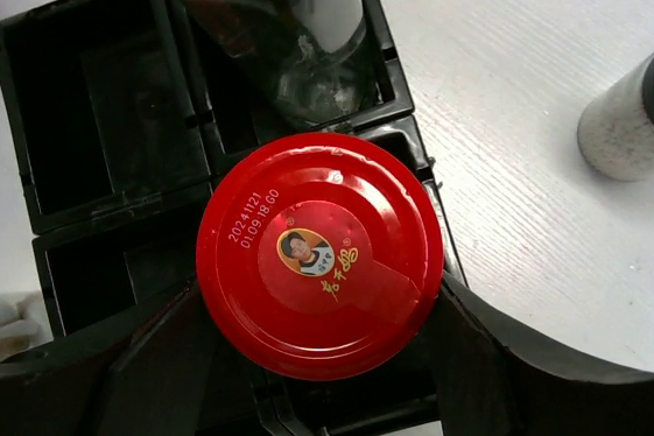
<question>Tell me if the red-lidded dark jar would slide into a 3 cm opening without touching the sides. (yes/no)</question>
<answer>No</answer>
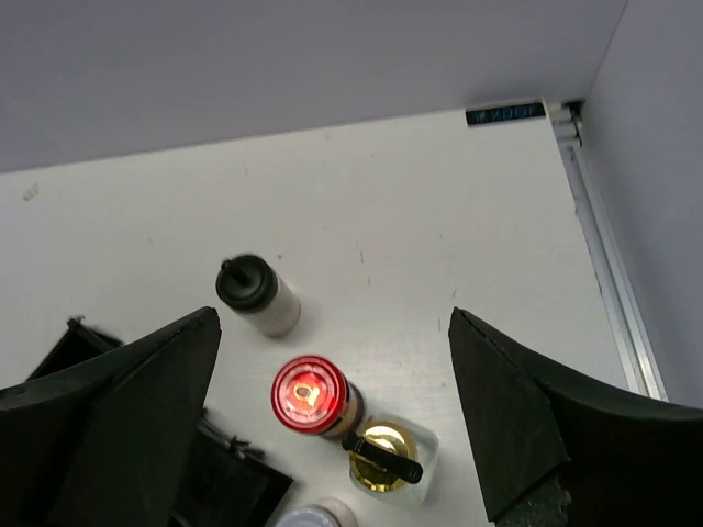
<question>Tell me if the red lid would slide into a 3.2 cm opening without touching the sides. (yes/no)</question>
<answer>No</answer>
